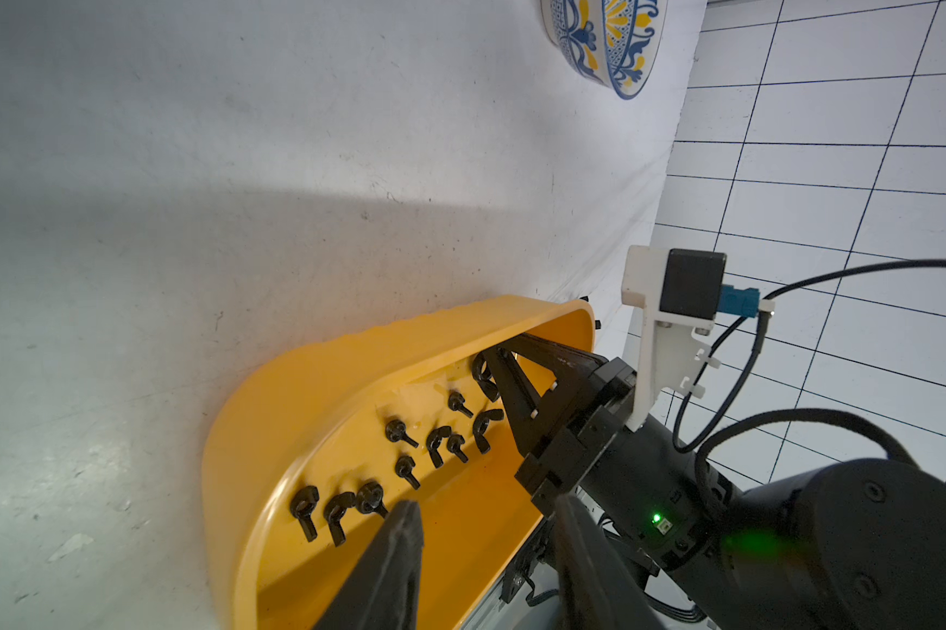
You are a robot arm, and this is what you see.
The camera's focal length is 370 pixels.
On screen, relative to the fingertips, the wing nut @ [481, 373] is higher.
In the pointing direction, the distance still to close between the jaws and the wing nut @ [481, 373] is 15.2 centimetres.
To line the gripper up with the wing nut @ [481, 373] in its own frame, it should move 0.6 centimetres right and 7.3 centimetres down.
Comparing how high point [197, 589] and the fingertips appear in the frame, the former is lower.
